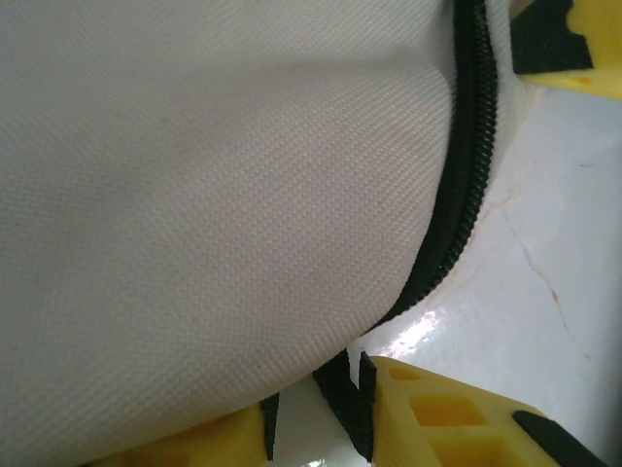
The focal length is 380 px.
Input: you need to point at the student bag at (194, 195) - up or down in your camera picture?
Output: Up
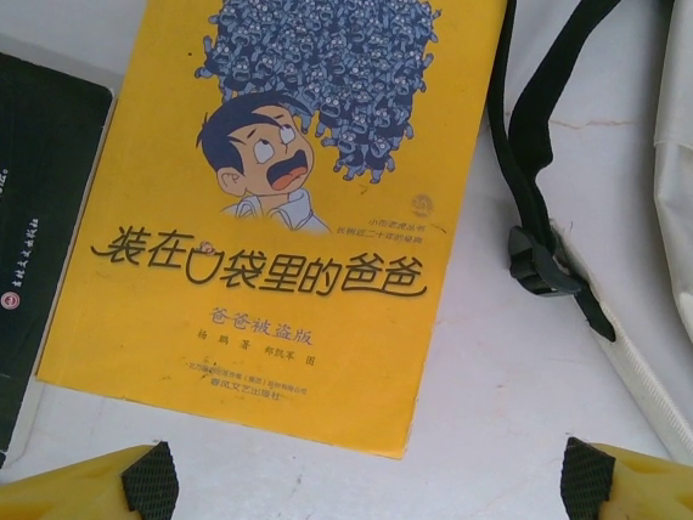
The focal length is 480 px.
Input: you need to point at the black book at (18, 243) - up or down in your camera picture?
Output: Up
